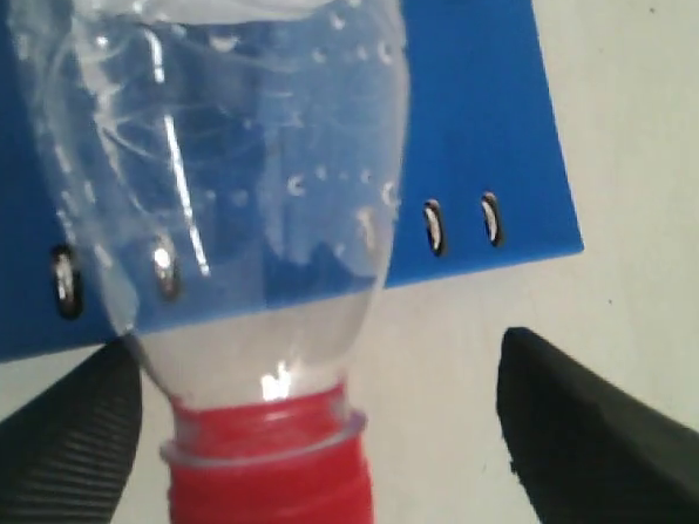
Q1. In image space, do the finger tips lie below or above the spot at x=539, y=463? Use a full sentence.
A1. In the photo, the finger tips are above the spot at x=539, y=463.

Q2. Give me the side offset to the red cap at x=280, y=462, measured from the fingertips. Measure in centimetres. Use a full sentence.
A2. With respect to the gripper tips, the lateral displacement of the red cap at x=280, y=462 is 0.6 centimetres left.

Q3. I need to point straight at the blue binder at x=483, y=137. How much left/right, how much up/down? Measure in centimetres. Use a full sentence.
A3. The sideways and vertical offset from the gripper's axis to the blue binder at x=483, y=137 is 4.7 centimetres right and 3.6 centimetres up.

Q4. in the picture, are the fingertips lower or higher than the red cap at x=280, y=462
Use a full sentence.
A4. In the picture, the fingertips appear higher than the red cap at x=280, y=462.

